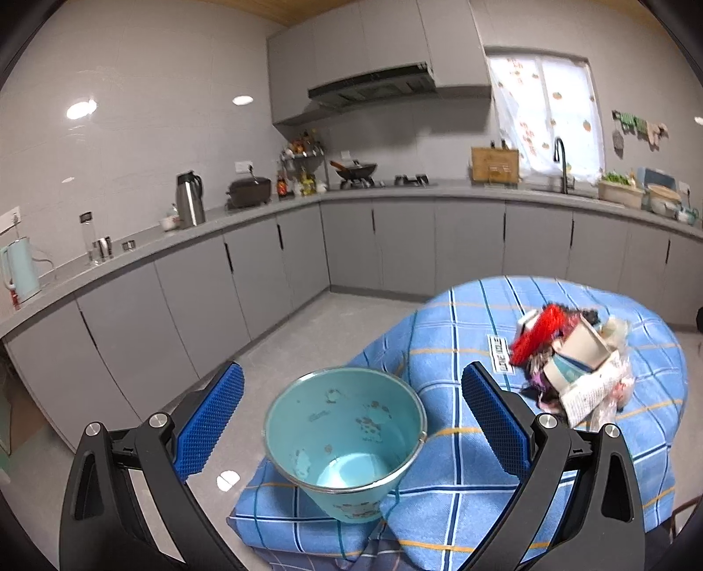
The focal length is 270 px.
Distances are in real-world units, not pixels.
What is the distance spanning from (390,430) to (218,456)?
0.831 metres

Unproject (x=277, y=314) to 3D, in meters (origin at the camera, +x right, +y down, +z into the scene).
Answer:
(-0.456, 0.166, 1.626)

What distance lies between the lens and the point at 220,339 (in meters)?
1.247

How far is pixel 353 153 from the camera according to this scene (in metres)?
2.135

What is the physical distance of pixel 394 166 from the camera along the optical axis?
2.020 meters

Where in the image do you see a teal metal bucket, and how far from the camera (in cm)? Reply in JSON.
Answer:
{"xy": [347, 439], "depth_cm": 45.1}

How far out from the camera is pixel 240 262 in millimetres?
1307

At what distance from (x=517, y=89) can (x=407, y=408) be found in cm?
230.0

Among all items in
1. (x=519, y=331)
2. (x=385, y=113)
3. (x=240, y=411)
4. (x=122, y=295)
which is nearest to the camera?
(x=519, y=331)

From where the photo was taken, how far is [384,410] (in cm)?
41.6

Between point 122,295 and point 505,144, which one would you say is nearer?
point 122,295

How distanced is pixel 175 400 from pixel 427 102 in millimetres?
2517

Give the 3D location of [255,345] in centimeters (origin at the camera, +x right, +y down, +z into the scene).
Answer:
(-57.3, 34.3, 151.9)

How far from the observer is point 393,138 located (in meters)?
1.930

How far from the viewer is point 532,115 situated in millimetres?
1391

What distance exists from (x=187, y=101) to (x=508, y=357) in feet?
7.017

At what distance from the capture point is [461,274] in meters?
1.576

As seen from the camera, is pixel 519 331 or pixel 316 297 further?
pixel 316 297
